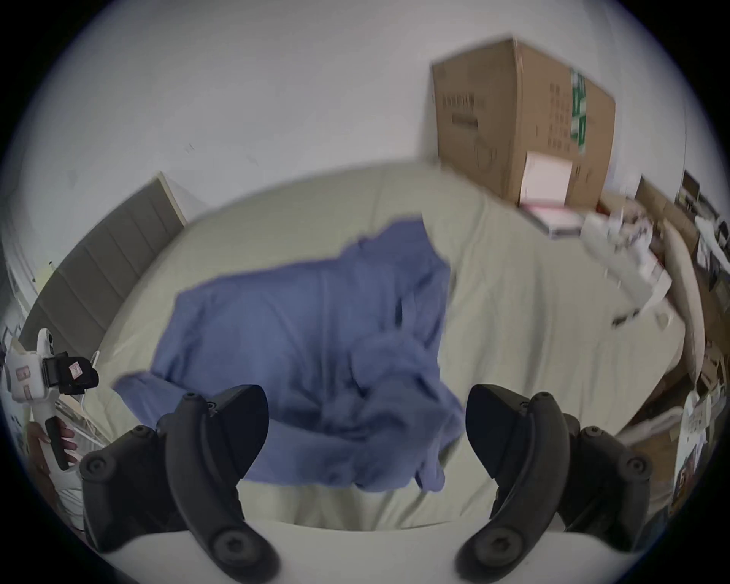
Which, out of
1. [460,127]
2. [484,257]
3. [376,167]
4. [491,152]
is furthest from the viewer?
[376,167]

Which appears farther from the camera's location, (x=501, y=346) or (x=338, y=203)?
(x=338, y=203)

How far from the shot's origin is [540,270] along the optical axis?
328 mm

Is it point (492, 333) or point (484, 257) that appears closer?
point (492, 333)

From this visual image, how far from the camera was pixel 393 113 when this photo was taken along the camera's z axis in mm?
778

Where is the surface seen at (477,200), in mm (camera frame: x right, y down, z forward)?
(336, -274, 549)

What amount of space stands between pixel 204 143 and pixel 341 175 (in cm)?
77.7

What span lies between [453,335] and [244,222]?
75.4 cm

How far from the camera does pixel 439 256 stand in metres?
0.381

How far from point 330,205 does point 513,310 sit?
56.2cm

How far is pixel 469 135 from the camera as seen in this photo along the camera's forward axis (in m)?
0.586

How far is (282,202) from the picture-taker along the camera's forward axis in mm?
746

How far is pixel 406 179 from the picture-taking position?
2.358 ft

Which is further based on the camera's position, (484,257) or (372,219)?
(372,219)

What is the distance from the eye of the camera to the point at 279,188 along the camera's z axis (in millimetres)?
918

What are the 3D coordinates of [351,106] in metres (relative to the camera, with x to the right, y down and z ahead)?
(-0.061, -0.845, 0.743)

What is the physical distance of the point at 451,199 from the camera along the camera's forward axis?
0.559 meters

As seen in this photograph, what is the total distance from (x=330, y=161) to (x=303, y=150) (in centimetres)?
14.4

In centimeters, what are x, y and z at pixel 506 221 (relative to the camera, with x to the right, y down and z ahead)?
(35.9, -17.9, 45.4)

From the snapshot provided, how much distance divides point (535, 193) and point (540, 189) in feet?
0.078

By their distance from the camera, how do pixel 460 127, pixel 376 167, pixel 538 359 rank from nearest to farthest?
1. pixel 538 359
2. pixel 460 127
3. pixel 376 167

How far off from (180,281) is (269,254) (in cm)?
32.9

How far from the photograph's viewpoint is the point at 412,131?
0.846 m
